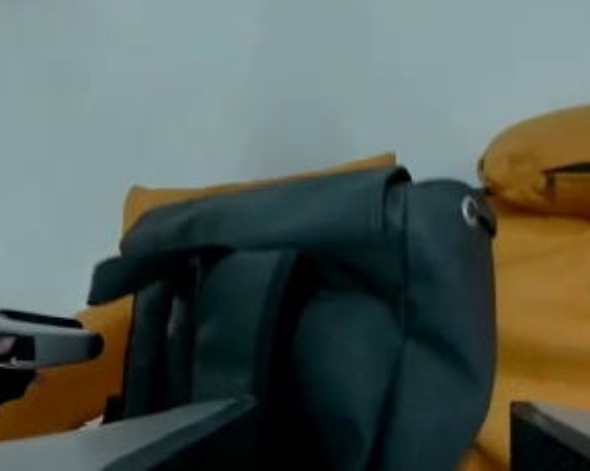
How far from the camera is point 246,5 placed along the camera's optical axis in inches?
19.18

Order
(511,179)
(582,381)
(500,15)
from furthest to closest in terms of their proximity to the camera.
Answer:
(500,15)
(511,179)
(582,381)

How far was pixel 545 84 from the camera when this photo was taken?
285mm

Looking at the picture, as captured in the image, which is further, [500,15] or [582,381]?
[500,15]

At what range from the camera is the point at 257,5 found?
477mm

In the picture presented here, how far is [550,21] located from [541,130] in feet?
0.701

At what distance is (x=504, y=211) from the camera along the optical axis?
23.4 cm

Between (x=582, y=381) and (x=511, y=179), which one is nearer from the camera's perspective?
(x=582, y=381)

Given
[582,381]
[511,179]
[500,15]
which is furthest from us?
[500,15]

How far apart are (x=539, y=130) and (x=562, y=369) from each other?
203 millimetres

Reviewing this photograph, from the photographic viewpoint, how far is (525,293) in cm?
19.0

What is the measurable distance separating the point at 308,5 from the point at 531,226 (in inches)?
17.85

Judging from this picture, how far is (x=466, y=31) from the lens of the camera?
32.4cm

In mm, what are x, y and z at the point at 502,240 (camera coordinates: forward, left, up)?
(225, -176, -3)

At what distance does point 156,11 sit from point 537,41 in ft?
2.370

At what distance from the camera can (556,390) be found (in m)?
0.153

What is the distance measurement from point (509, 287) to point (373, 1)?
1.388 feet

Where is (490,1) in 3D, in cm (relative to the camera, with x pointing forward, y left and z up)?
(29.4, -22.9, 31.4)

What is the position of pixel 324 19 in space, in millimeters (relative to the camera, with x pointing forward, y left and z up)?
(423, -29, 328)

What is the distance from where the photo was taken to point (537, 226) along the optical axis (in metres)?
0.211

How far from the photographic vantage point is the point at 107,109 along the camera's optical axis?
2.449 ft

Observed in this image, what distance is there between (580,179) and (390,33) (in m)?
0.329
